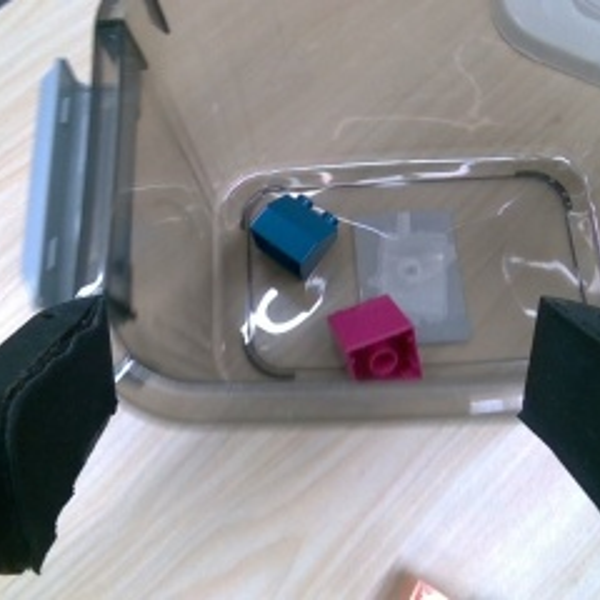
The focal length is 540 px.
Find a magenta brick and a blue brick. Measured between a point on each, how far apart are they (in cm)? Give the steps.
Magenta brick: pixel (376, 338), depth ≈ 23.7 cm
Blue brick: pixel (293, 233), depth ≈ 25.6 cm
Offset in the image plane ≈ 6.0 cm
Depth offset = 25.6 - 23.7 = 1.9 cm
Total distance = √(offset in the image plane² + depth offset²) = √(6.0² + 1.9²) = 6.3 cm
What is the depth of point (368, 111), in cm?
30.9
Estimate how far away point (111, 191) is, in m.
0.163
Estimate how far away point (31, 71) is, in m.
0.335
